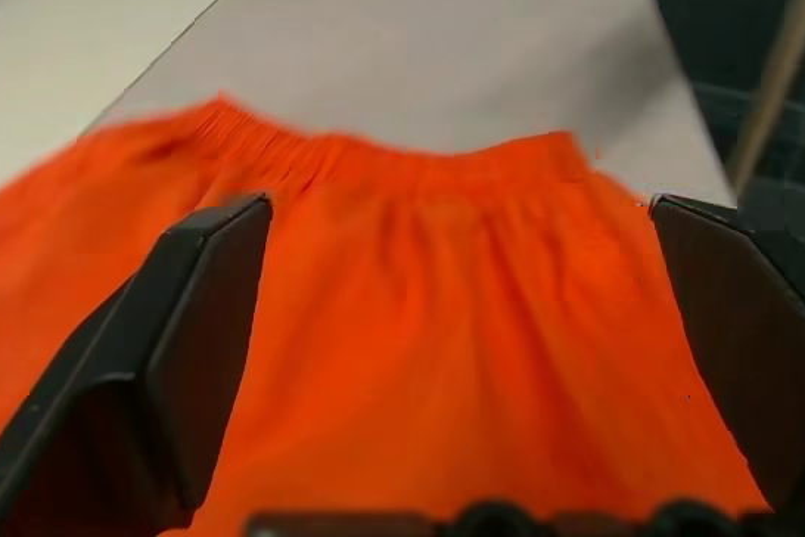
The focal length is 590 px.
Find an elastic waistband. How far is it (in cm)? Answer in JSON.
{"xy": [227, 132], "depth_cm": 32.4}
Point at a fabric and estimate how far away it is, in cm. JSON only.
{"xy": [468, 329], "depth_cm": 22.0}
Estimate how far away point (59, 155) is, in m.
0.309
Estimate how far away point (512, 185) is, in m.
0.283
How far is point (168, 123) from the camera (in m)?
0.328
